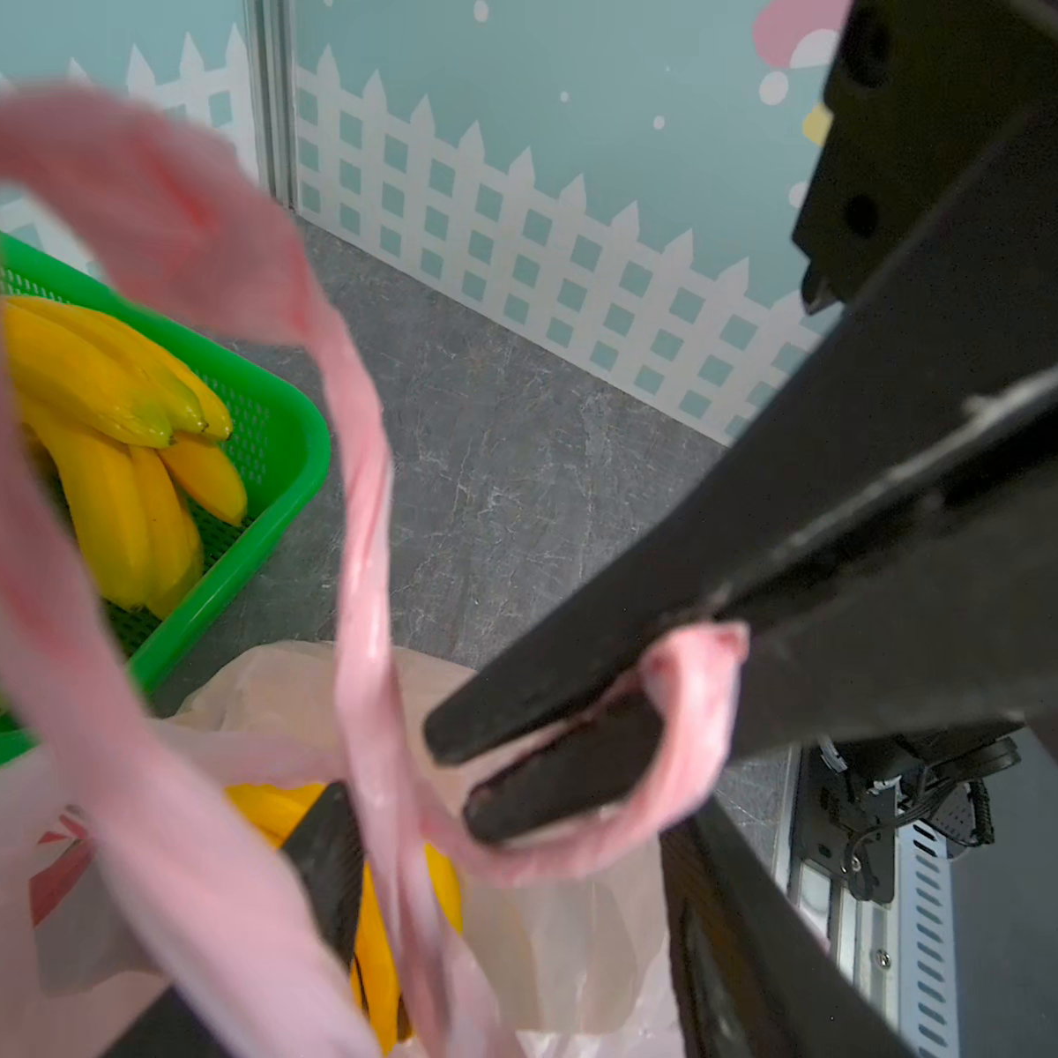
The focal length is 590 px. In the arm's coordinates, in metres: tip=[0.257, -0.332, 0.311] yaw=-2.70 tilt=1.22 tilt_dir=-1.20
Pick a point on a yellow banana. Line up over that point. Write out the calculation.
Yellow banana: pixel (198, 465)
Where the gripper would land: (403, 1019)
Error right in the image ≈ -0.171 m
Error up in the image ≈ 0.262 m
Image right, in the arm's axes = (cos(yaw), sin(yaw)) = (cos(-2.70), sin(-2.70)) = (-0.904, -0.427)
Image up, in the arm's axes = (-sin(yaw), cos(yaw)) = (0.427, -0.904)
Move = error right × image right + error up × image up = -0.171 × (-0.904, -0.427) + 0.262 × (0.427, -0.904) = (0.266, -0.164) m
Goal = tip + move = (0.257, -0.332) + (0.266, -0.164) = (0.523, -0.496) m
Length of the move = √(0.266² + (-0.164)²) = 0.312 m
Lined up before the move (within 0.02 m)? 0.312 ≥ 0.02, so no
